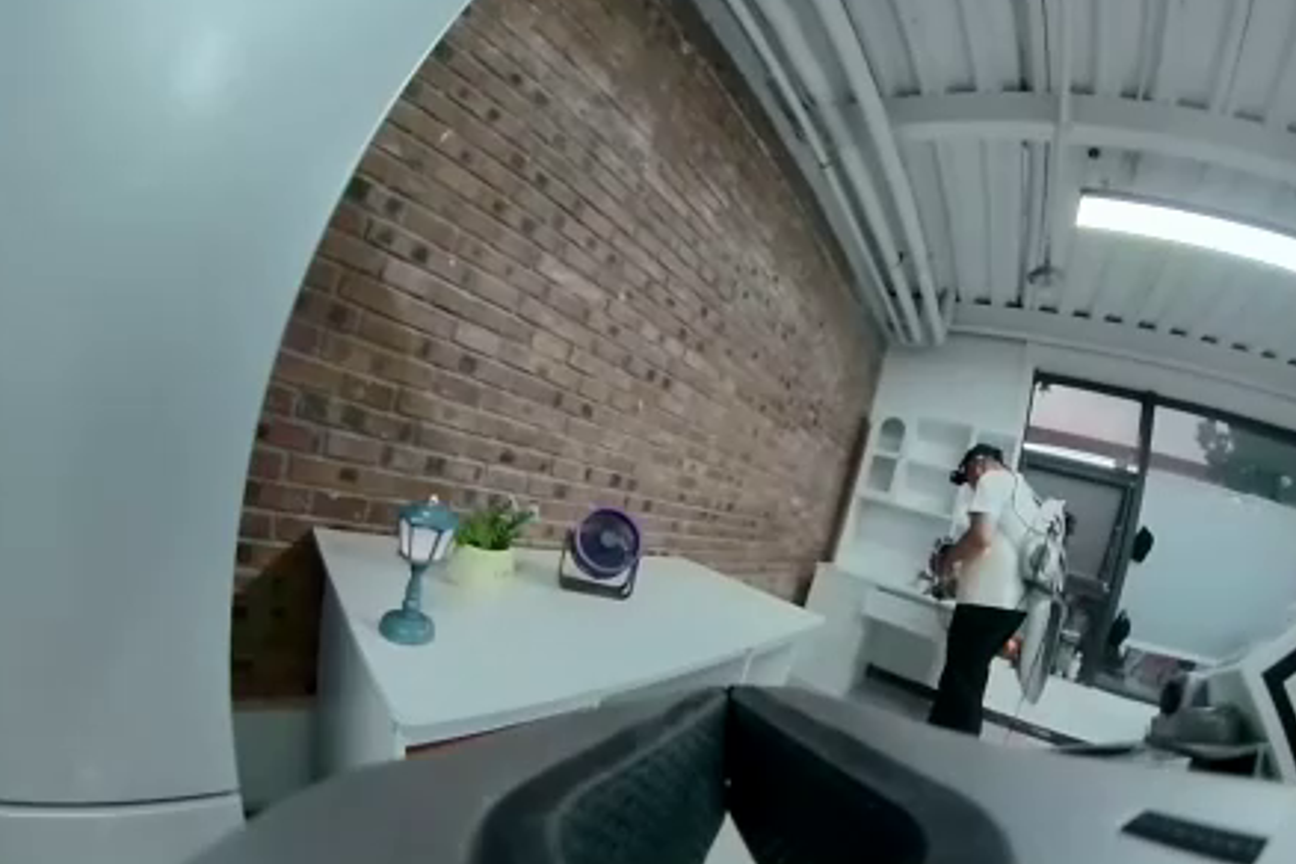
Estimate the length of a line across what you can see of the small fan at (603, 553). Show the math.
Physical size ≈ 16.2 cm
Edge pixels: (563, 553), (640, 553)
Size in pixels = 640 - 563 = 77 px
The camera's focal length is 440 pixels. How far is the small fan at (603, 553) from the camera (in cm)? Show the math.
Distance from the camera = focal length · physical size / size in pixels = 440 · 16.2 / 77 = 92.6 cm
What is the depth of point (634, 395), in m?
1.310
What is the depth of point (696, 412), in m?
1.567
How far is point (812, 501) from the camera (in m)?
2.645
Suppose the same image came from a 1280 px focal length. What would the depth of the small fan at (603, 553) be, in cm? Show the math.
Distance from the camera = focal length · physical size / size in pixels = 1280 · 16.2 / 77 = 269.3 cm
